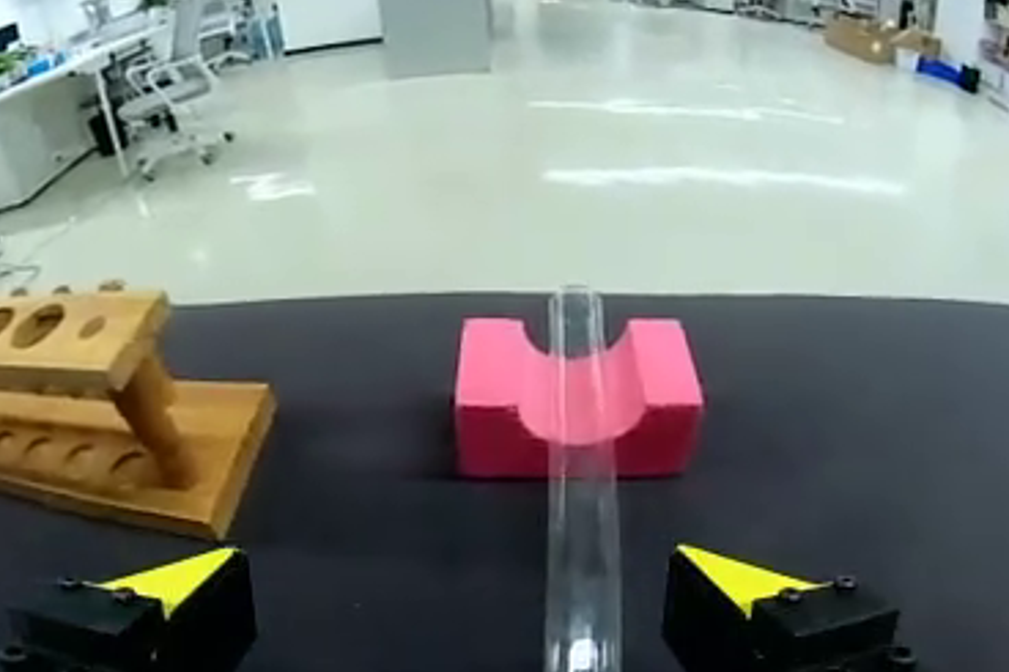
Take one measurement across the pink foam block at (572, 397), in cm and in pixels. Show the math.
Actual size ~ 7.7 cm
Opposite edges: (456, 397), (700, 397)
Apparent size = 700 - 456 = 244 px
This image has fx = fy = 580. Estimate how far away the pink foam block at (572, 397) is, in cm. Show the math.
Distance from the camera = focal length * actual size / apparent size = 580 * 7.7 / 244 = 18.3 cm
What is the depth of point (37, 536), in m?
0.18
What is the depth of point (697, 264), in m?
1.76
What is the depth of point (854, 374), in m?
0.23
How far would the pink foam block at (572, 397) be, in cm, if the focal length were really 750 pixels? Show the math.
Distance from the camera = focal length * actual size / apparent size = 750 * 7.7 / 244 = 23.7 cm
